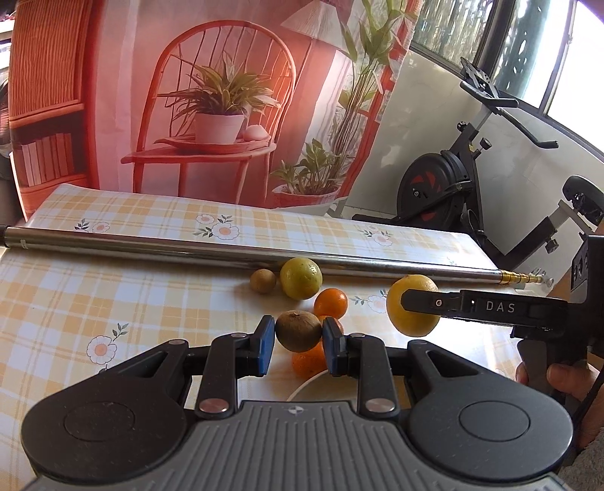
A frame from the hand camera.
* **depth of point (168, 335) (centimeters):** 23.9
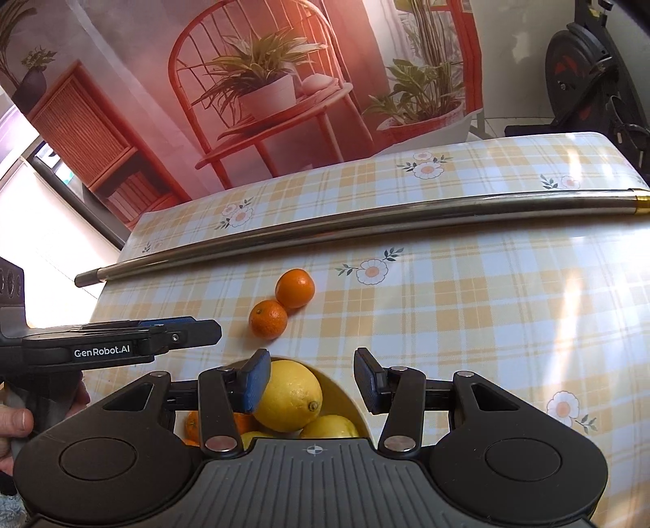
* **depth of point (499, 301) (centimeters):** 22.3
